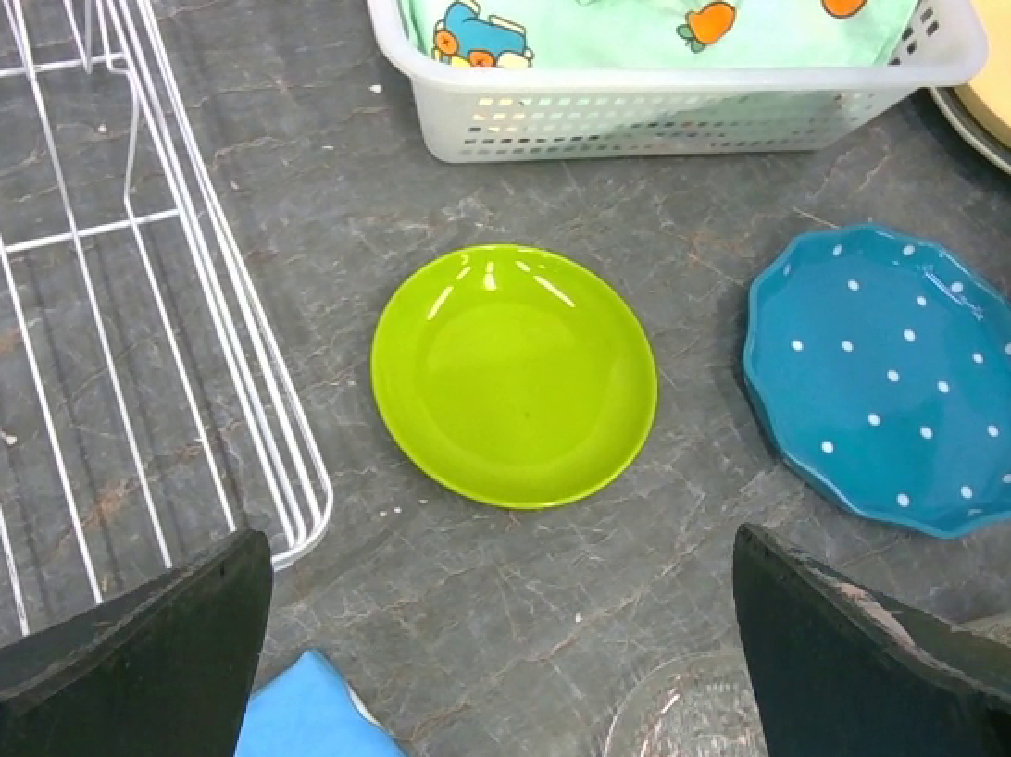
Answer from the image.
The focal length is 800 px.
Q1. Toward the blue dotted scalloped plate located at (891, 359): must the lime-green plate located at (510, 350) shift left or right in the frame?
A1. Right.

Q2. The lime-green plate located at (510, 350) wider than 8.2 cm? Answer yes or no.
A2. Yes.

